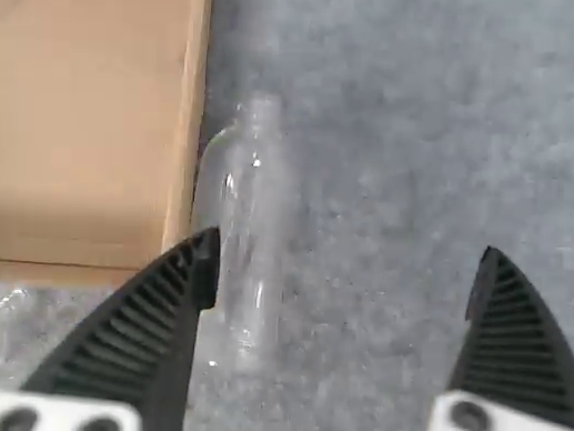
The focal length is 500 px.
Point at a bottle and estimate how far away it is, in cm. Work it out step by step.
Pixel: (247, 193)
Opposite edges: (223, 371), (258, 95)
Size in pixels = sqrt((258 - 223)**2 + (371 - 95)**2) = 278 px
Physical size ~ 12.7 cm
Depth = focal length * physical size / size in pixels = 500 * 12.7 / 278 = 22.8 cm
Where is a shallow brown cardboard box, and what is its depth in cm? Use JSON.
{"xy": [57, 110], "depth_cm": 26.6}
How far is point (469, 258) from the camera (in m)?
0.233
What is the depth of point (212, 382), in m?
0.221
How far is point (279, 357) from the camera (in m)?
0.223
